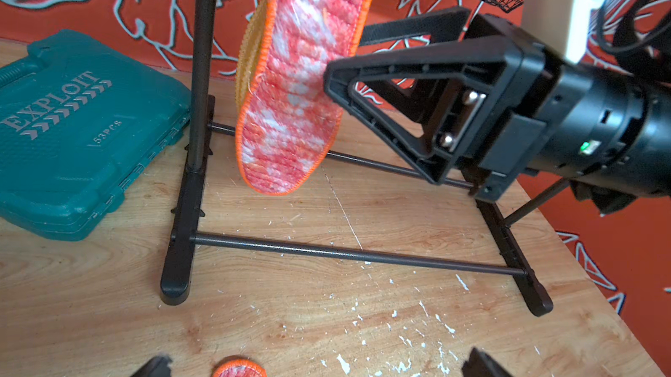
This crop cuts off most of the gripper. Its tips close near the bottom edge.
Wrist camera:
Input: Needed: the hand-frame displacement taking the fingertips to the mottled red-white insole seen at (318, 0).
Output: Right 0.5 centimetres, then up 11.2 centimetres, then forward 11.3 centimetres
